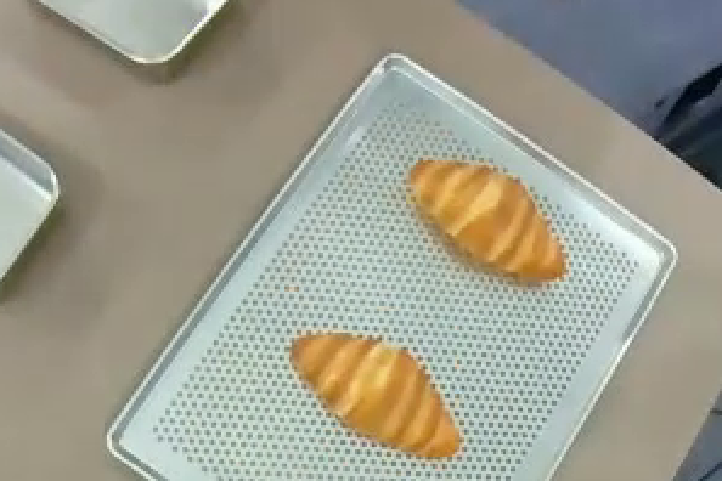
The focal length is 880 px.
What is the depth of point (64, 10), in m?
0.644
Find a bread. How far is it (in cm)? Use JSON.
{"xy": [368, 380], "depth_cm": 64.3}
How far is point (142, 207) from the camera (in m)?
0.684
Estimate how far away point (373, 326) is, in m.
0.696
